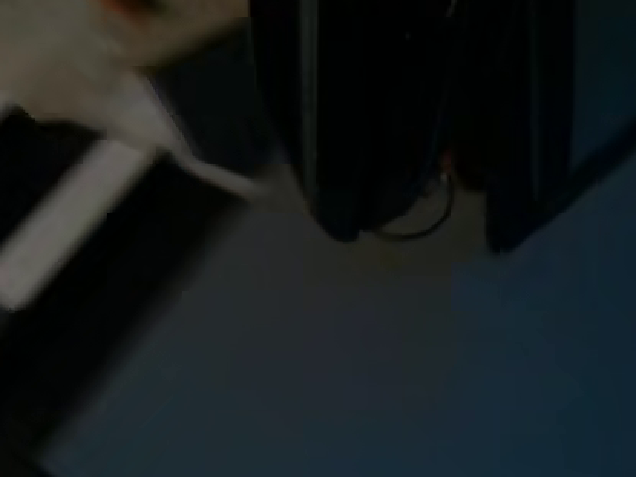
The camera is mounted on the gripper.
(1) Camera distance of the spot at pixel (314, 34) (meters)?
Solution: The depth is 0.067 meters.
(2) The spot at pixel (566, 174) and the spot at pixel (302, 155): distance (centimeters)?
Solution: Best guess: 3.6 centimeters.
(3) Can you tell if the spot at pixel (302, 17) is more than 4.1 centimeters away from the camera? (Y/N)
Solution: Y.
